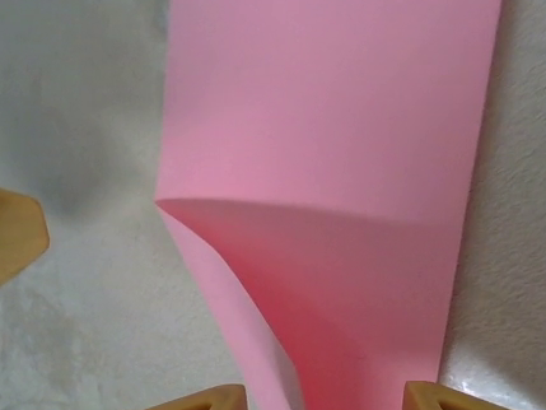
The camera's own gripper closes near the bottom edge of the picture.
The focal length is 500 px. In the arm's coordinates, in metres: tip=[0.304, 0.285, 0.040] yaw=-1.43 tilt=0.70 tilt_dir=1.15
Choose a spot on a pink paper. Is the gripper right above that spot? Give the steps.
Pink paper: pixel (332, 43)
Where the gripper would land: (397, 360)
Offset right in the image ~ -0.016 m
Offset up in the image ~ 0.073 m
Image right, in the arm's axes = (cos(yaw), sin(yaw)) = (cos(-1.43), sin(-1.43)) = (0.140, -0.990)
Image up, in the arm's axes = (-sin(yaw), cos(yaw)) = (0.990, 0.140)
Move = offset right * image right + offset up * image up = -0.016 * (0.140, -0.990) + 0.073 * (0.990, 0.140) = (0.070, 0.026) m
Goal = tip + move = (0.304, 0.285) + (0.070, 0.026) = (0.374, 0.311) m
Distance to move = sqrt(0.070**2 + 0.026**2) = 0.075 m
Lined up (within 0.02 m)? 0.075 >= 0.02, so no
